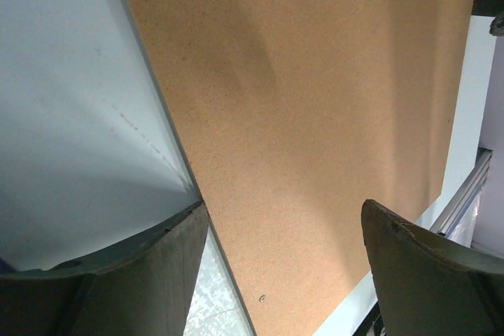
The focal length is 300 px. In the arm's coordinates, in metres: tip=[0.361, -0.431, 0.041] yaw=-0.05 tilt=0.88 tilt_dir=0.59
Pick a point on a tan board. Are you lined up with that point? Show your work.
Tan board: pixel (309, 85)
Spot straight below the gripper: (249, 190)
Offset right in the picture ≈ 0.044 m
Offset up in the picture ≈ 0.052 m
Picture right, in the arm's axes = (cos(yaw), sin(yaw)) = (cos(-0.05), sin(-0.05)) = (0.999, -0.050)
Picture up, in the arm's axes = (-sin(yaw), cos(yaw)) = (0.050, 0.999)
Move = offset right × picture right + offset up × picture up = 0.044 × (0.999, -0.050) + 0.052 × (0.050, 0.999) = (0.047, 0.050) m
Target = tip + move = (0.361, -0.431) + (0.047, 0.050) = (0.408, -0.381) m
Distance to move = √(0.047² + 0.050²) = 0.069 m
Lined up (within 0.02 m)? 0.069 ≥ 0.02, so no
